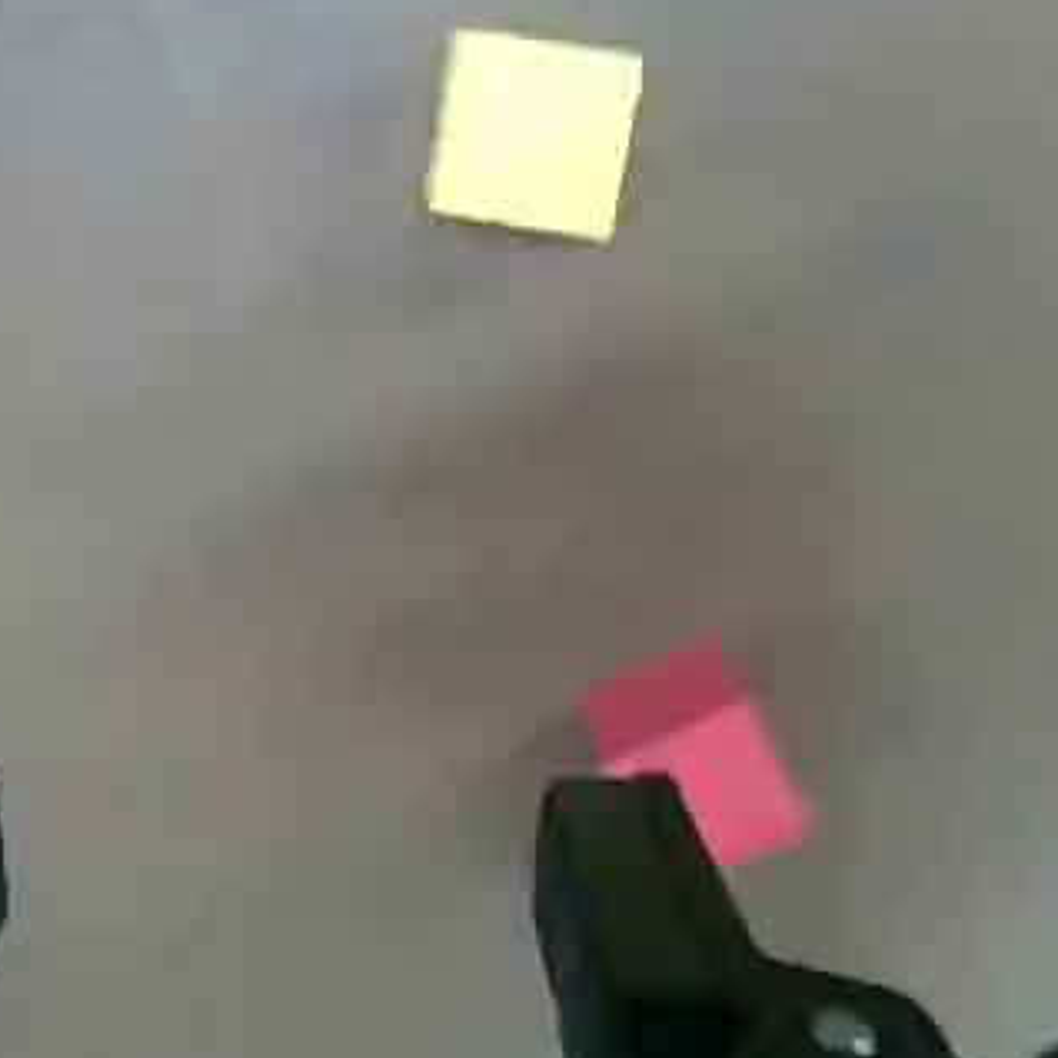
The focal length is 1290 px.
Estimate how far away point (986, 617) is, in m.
0.522
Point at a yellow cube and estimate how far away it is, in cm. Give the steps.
Pixel: (530, 154)
Endpoints: (441, 117), (628, 150)
Size in pixels = √((628 - 441)² + (150 - 117)²) = 190 px
Physical size ≈ 6.3 cm
Depth = focal length × physical size / size in pixels = 1290 × 6.3 / 190 = 42.8 cm
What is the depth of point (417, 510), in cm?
51.6
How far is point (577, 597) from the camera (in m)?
0.523
